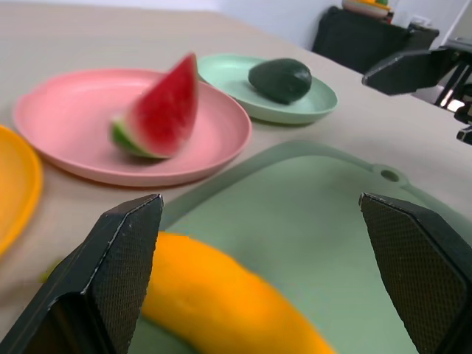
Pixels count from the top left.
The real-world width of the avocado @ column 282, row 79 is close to 2 in.
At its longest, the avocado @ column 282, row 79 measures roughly 3 in.
